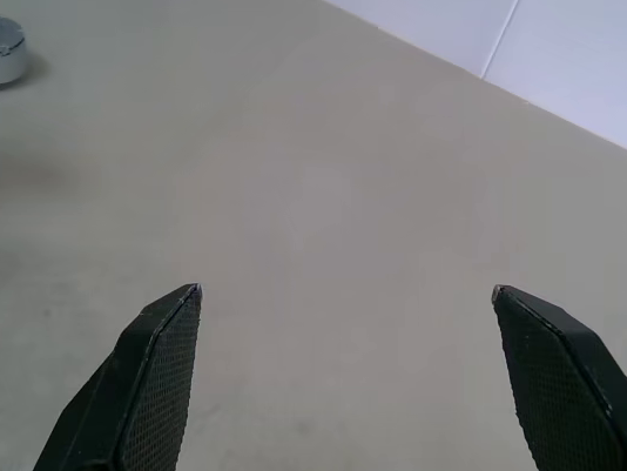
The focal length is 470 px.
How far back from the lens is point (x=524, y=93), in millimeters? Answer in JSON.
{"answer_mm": 614}
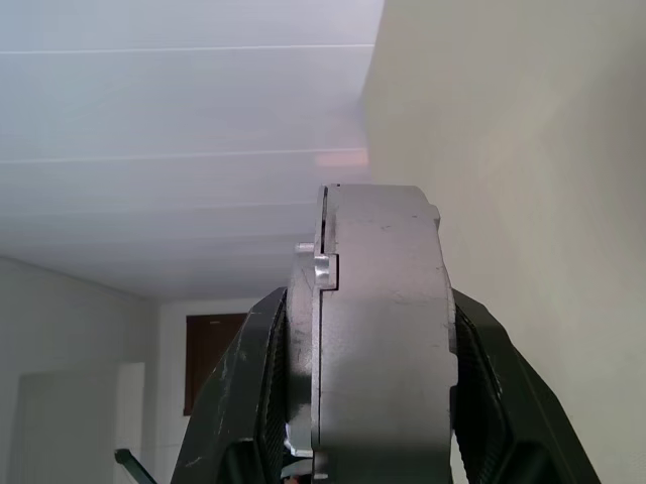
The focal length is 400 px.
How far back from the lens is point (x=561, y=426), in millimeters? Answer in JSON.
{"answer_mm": 62}
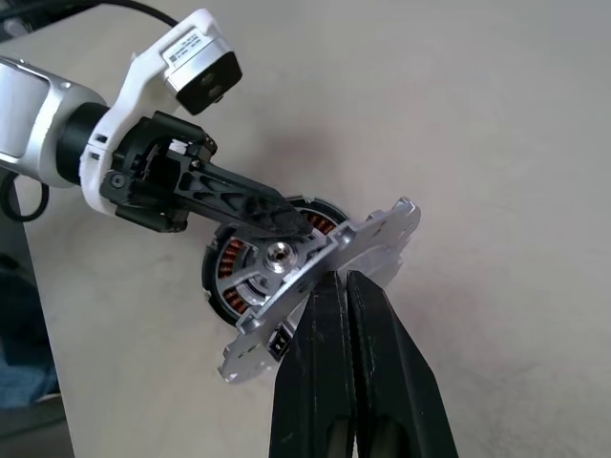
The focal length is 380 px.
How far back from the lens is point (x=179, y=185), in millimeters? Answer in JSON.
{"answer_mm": 172}
